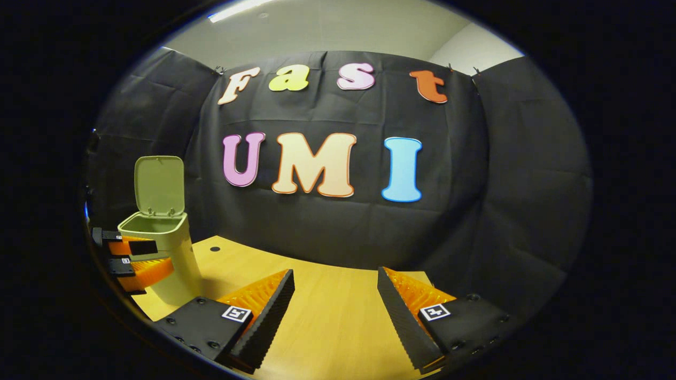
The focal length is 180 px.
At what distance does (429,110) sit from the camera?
65.3cm

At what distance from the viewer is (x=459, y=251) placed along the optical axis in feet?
2.02

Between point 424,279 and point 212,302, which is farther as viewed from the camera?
point 424,279

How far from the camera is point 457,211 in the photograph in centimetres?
61.6

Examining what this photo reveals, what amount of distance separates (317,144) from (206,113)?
2.897 ft

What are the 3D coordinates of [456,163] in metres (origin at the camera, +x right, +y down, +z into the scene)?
(0.497, -0.141, 0.618)

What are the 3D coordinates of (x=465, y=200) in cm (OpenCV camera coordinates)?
(54.5, 3.6, 61.1)

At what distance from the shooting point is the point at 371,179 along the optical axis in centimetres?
66.2

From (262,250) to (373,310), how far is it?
0.58 meters

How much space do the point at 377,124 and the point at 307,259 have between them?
713 millimetres

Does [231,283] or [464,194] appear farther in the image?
[464,194]

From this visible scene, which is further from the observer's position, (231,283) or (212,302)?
(231,283)

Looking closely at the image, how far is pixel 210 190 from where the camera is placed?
785mm

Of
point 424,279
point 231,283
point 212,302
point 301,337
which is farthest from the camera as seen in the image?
point 424,279

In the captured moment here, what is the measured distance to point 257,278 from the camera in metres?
0.50

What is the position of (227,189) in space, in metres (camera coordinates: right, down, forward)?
(-0.548, -0.016, 0.753)

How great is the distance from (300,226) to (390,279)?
62.2 centimetres

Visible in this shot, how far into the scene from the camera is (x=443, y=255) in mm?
628

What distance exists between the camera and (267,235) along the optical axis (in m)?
0.72

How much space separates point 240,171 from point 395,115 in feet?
2.45

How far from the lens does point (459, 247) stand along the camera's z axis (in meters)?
0.62

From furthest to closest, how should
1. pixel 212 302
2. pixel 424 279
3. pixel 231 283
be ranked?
pixel 424 279 > pixel 231 283 > pixel 212 302

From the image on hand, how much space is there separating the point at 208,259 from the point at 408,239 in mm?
845
